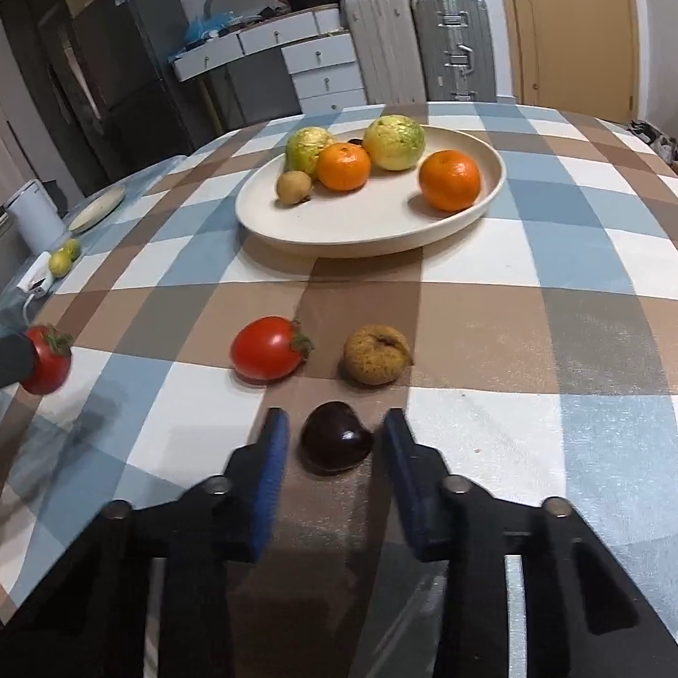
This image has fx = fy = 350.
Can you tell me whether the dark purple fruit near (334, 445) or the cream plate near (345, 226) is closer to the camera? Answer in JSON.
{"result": "dark purple fruit"}
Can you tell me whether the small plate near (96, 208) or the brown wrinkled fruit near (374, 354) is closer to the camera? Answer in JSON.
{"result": "brown wrinkled fruit"}
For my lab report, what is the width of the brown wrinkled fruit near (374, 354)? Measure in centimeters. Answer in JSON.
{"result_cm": 2.8}
